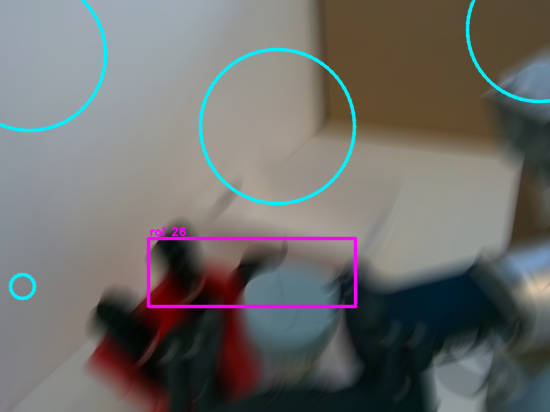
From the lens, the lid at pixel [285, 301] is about 6.5 in away.
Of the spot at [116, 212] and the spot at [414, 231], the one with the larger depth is the spot at [414, 231].
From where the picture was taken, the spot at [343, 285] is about 8.4 in away.
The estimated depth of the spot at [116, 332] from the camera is 12.6 in.
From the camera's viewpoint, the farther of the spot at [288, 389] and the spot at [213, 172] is the spot at [213, 172].
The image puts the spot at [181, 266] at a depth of 15.1 in.
